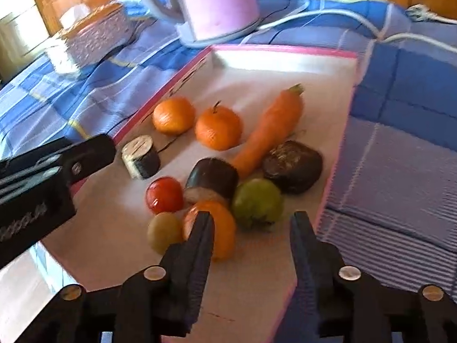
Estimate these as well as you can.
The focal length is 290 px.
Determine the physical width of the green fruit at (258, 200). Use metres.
0.031 m
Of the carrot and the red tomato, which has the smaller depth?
the red tomato
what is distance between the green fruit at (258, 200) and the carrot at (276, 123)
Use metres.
0.077 m
